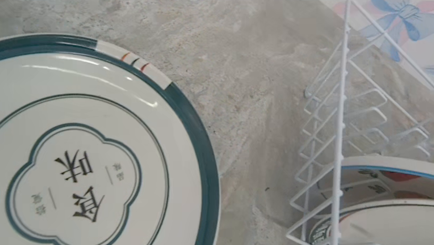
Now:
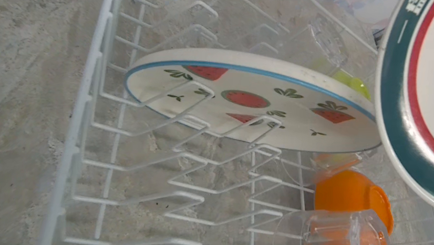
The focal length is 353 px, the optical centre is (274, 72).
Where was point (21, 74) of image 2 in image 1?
[238, 150]
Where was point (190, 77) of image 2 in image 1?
[376, 176]
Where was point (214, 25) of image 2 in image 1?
[359, 123]
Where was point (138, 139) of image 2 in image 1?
[307, 219]
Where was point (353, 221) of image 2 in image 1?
out of view
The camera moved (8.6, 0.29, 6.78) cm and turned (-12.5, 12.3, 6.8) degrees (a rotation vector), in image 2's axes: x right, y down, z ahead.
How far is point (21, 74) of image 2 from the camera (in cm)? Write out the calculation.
Same point in image 1: (238, 150)
Lens distortion: small, but non-square pixels can throw off triangulation
Depth by eye ≈ 26.3 cm
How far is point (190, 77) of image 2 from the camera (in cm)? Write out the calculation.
Same point in image 1: (376, 176)
Lens distortion: small, but non-square pixels can throw off triangulation
Depth by eye ≈ 26.3 cm
